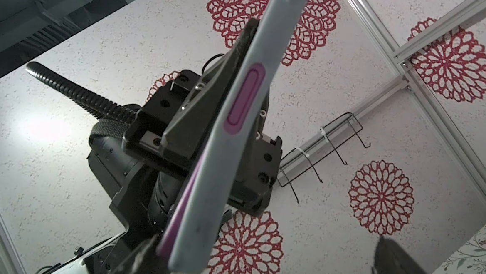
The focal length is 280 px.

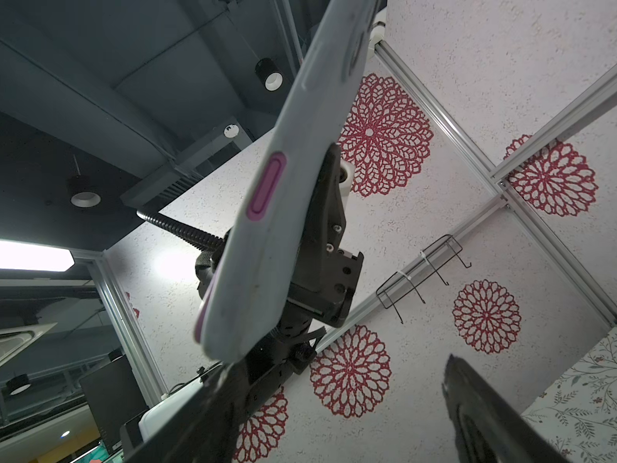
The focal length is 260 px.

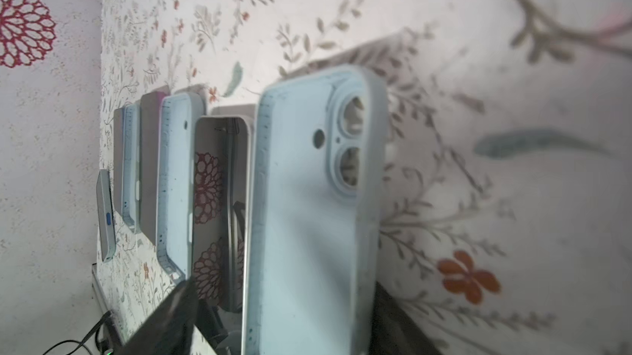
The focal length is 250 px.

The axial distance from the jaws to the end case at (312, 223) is 2.5 centimeters.
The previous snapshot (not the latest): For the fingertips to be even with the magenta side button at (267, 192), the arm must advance 1.4 centimeters.
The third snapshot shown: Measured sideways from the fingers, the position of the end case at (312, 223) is 1.5 centimeters to the right.
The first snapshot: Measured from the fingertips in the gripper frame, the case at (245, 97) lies 0.7 centimeters to the left, 4.9 centimeters up and 1.4 centimeters forward.
